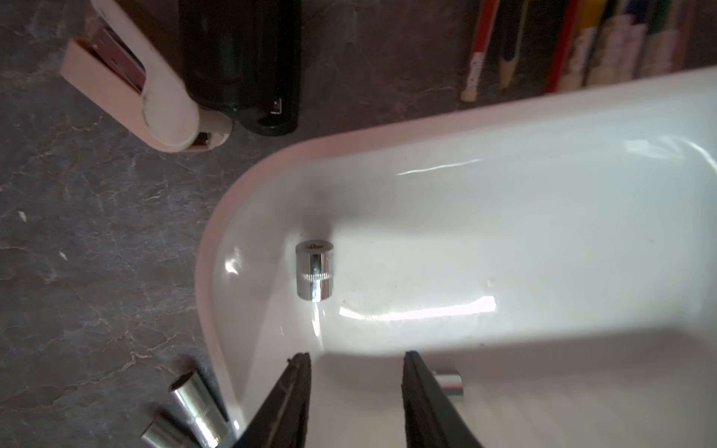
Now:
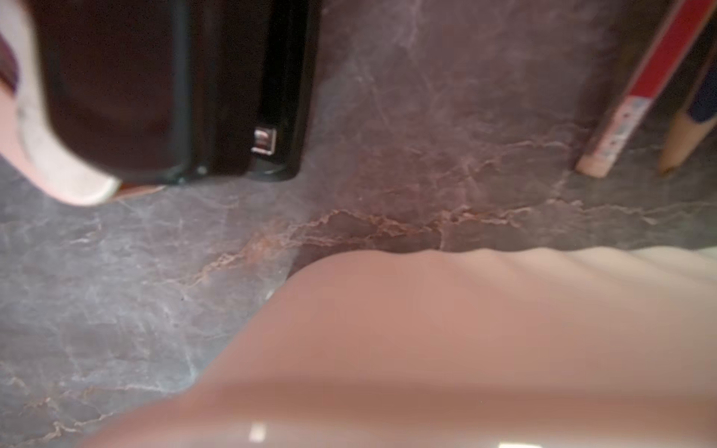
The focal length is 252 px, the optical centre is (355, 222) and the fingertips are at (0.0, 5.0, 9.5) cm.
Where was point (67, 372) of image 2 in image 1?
[141, 305]
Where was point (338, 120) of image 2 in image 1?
[318, 90]
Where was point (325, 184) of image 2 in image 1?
[313, 133]
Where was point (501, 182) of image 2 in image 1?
[421, 115]
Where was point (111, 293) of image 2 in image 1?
[174, 234]
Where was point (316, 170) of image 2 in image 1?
[307, 124]
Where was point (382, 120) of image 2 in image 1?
[344, 87]
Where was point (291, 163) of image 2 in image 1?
[292, 119]
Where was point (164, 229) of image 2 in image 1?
[211, 179]
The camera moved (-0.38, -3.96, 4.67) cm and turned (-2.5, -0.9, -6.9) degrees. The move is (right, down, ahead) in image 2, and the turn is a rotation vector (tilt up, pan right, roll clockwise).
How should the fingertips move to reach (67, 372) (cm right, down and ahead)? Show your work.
In image 1: (141, 305)
Lens distortion: small
Without the rotation = (141, 305) rotated by (2.5, 0.9, 6.9) degrees = (142, 267)
Parallax in y = 267 - 372 = -105 px
Pixels from centre = 267 - 222 = 45 px
Depth = (focal length · move down - pixels from centre · move ahead) / parallax = (252 · (-3.96) - 45 · 4.67) / (-105) = (-997.92 - 210.15) / (-105) = -1208.07 / (-105) = 11.5 cm
Right of the camera ≈ -13.3 cm
Down from the camera ≈ 6.5 cm
From the fingertips = (right, down, depth) - fingertips = (-13.3, 6.5, 11.5) - (0.0, 5.0, 9.5) = (-13.3, 1.5, 2.0) cm
Would the fingertips close on that exact spot? no
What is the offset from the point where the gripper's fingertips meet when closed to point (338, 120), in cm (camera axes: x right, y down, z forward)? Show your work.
In image 1: (318, 90)
Lens distortion: small, but non-square pixels can throw off triangulation
Estimated depth ≈ 7.7 cm
Right of the camera ≈ -0.5 cm
Down from the camera ≈ -2.9 cm
From the fingertips = (right, down, depth) - fingertips = (-0.5, -2.9, 7.7) - (0.0, 5.0, 9.5) = (-0.5, -7.9, -1.8) cm
Would the fingertips close on that exact spot? no
